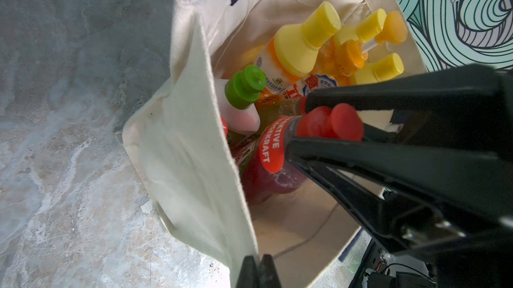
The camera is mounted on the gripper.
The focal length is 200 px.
[request] What's the vertical misalignment between the gripper heading and the amber pump bottle at (351, 53), seen in the wrist cam (inches)?
[reply] up: 3.1 inches
[request] Is the amber pump bottle at (351, 53) leftward or rightward of the gripper?
[reply] right
[request] Left or right of the gripper: the red dish soap bottle at (270, 181)?
[reply] right
[request] Tell me whether the jaws would still fall short of the red dish soap bottle at (270, 181) once pushed 1.4 inches along their axis.
[reply] yes
[request] Distance from the jaw tips to the amber pump bottle at (351, 53) along the approach axis (inches)?
[reply] 7.9 inches
